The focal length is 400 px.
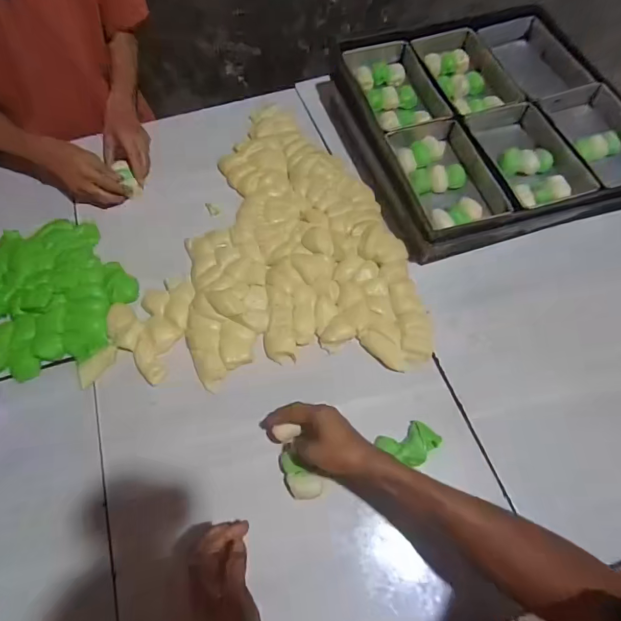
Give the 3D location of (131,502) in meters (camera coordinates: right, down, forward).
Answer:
(-0.234, 0.251, 0.513)

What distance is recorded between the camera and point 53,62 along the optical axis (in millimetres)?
762

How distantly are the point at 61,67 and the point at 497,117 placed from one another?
849mm

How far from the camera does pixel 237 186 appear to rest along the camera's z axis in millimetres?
754

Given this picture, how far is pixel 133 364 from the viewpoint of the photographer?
600 mm

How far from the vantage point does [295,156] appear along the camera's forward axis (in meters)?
0.779

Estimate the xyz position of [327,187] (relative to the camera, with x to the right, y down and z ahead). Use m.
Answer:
(0.029, -0.222, 0.739)

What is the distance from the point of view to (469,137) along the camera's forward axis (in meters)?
0.716

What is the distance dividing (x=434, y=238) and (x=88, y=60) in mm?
762

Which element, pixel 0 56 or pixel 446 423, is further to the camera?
pixel 0 56

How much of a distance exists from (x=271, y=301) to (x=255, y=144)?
346mm

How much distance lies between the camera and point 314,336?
0.625 m

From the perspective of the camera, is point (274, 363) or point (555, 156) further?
point (555, 156)

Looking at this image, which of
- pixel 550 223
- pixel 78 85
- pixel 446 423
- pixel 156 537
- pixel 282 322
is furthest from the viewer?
pixel 78 85

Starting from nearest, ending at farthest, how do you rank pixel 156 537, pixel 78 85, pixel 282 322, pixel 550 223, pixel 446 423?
pixel 156 537 < pixel 446 423 < pixel 282 322 < pixel 550 223 < pixel 78 85

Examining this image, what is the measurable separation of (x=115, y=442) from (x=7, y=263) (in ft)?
1.264

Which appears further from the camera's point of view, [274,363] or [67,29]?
[67,29]

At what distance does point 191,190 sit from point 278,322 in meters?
0.326

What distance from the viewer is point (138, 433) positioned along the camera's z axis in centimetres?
55.0

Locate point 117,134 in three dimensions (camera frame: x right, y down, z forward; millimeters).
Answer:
(-350, -318, 724)

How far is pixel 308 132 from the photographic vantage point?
81.0cm

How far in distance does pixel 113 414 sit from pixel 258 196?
434 millimetres

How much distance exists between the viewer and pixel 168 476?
0.528 meters
